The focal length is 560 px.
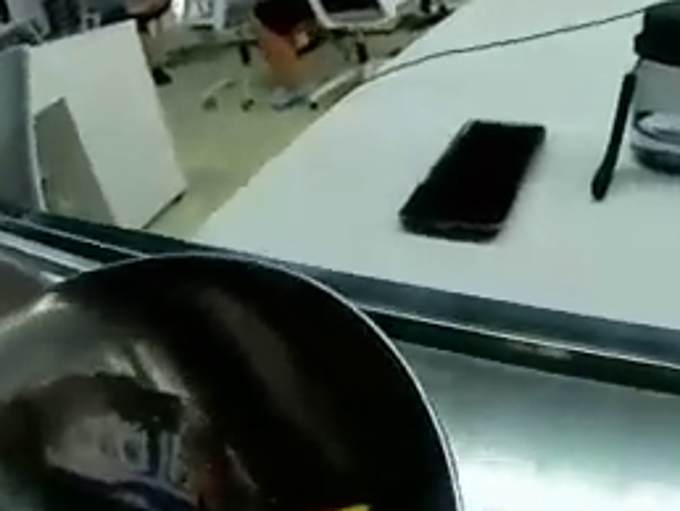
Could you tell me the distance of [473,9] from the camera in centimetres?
88.3

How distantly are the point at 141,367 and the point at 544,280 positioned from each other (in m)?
0.240

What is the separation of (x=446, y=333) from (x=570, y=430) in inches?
2.79

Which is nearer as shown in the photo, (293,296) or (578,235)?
(293,296)

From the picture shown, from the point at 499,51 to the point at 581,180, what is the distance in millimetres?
344

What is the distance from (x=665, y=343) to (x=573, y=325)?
0.132 ft

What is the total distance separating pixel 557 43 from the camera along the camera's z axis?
66.6 cm

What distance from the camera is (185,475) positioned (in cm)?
15.7

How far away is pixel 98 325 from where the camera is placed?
17.7cm

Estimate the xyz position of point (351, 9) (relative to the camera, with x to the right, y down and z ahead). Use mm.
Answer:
(20, -1038, 2206)

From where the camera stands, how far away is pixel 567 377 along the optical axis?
20.7 centimetres

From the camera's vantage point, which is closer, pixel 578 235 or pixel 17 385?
pixel 17 385

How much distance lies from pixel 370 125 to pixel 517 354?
1.222 ft

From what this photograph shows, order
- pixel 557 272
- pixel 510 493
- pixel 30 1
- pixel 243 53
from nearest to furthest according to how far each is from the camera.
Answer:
pixel 510 493
pixel 557 272
pixel 243 53
pixel 30 1

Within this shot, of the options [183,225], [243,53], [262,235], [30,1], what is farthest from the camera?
[30,1]

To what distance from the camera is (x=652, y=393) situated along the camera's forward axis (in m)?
0.189

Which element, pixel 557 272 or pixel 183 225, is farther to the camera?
pixel 183 225

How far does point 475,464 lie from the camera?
0.618 ft

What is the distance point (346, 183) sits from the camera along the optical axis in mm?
463

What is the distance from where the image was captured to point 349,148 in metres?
0.515

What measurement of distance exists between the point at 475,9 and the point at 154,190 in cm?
155.8

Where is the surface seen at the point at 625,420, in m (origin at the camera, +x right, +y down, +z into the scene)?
(0.105, 0.063, 0.183)

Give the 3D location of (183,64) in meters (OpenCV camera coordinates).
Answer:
(-1.281, -1.476, 4.119)
